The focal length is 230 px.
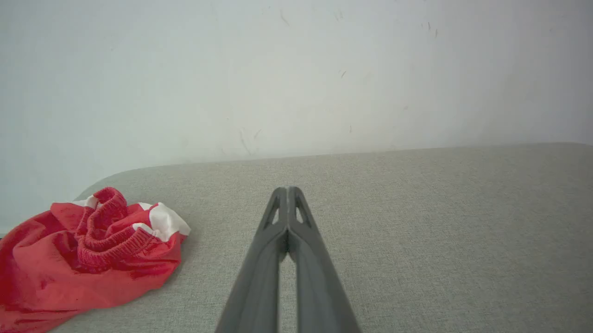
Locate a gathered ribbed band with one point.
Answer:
(110, 240)

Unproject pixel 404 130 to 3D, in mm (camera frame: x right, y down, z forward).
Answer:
(270, -117, 561)

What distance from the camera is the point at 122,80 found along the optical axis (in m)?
0.475

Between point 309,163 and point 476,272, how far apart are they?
0.285 meters

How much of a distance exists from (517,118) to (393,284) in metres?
0.625

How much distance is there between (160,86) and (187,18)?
0.154 meters

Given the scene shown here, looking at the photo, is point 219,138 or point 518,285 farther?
point 219,138

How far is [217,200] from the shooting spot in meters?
0.337

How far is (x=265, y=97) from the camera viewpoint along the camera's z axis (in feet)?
1.666

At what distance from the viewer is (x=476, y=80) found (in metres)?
0.491

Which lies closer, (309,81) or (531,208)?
(531,208)

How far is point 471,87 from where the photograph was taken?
500mm

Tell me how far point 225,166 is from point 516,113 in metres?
0.705

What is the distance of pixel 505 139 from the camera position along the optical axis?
582 millimetres

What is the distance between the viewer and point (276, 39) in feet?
1.441

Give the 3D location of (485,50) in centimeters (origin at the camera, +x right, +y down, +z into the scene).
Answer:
(39.9, -26.7, 45.5)

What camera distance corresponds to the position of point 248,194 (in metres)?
0.343

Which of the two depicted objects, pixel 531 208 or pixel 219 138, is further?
pixel 219 138
